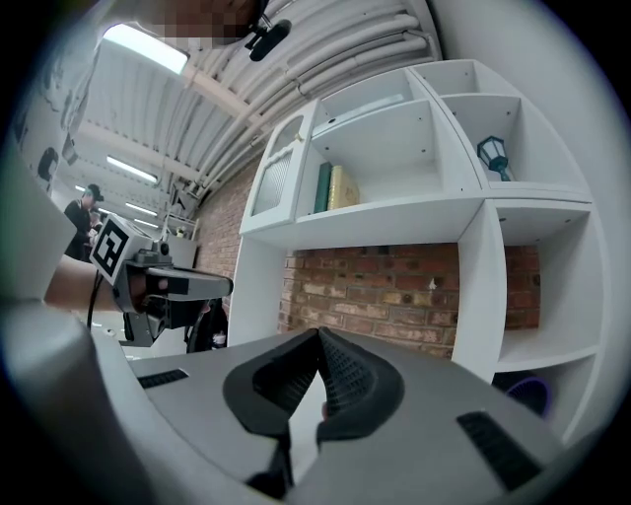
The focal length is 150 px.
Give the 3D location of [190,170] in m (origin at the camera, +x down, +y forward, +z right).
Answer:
(-1.833, 2.428, -2.786)

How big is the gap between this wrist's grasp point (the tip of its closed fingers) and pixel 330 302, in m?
0.562

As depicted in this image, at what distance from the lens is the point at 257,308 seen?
2.011ft

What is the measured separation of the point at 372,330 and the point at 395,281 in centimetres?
20.7

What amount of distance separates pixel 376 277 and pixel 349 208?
0.349 metres

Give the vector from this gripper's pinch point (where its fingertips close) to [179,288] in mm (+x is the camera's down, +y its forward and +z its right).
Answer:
(-14, 23, -147)

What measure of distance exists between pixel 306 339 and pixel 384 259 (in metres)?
0.532

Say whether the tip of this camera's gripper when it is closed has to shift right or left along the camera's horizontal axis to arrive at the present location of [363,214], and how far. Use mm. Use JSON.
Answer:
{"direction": "right", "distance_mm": 103}

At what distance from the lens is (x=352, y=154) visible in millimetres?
495

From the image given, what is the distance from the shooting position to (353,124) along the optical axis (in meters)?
0.378

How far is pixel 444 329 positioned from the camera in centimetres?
37.5

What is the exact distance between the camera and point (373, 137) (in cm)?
40.8

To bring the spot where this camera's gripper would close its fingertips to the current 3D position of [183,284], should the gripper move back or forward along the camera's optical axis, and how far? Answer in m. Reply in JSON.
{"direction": "forward", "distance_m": 0.026}

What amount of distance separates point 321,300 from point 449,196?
60.1cm

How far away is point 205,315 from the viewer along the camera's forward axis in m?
0.773

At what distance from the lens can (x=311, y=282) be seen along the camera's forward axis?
72.3cm

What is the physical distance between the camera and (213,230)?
1.931 m

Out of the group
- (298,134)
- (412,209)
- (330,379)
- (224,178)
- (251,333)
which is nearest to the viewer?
(330,379)

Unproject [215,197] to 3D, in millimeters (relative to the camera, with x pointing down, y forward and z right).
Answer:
(-1067, 2424, -1953)

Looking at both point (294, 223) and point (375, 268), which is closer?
point (294, 223)

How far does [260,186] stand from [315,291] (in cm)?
53.1

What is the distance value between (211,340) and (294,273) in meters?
0.712

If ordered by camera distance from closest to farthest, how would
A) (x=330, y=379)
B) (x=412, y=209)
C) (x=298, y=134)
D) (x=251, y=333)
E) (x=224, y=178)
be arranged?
(x=330, y=379) → (x=412, y=209) → (x=298, y=134) → (x=251, y=333) → (x=224, y=178)

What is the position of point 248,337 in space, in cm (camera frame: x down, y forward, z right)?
(36.6, 56.5, -29.9)

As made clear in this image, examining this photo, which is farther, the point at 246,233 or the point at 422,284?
the point at 246,233

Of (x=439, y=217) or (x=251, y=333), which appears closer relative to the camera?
(x=439, y=217)

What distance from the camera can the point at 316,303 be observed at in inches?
26.72
